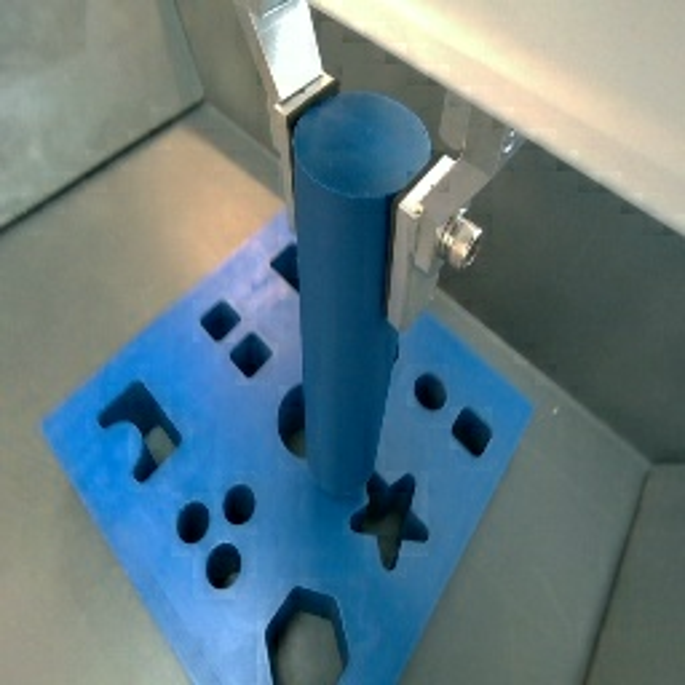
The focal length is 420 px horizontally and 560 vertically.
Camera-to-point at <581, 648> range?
approximately 0.265 m
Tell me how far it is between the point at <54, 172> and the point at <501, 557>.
approximately 0.484 m
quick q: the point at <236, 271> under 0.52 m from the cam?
yes
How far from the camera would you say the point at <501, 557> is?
approximately 0.288 m
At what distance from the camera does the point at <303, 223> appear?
approximately 0.123 m
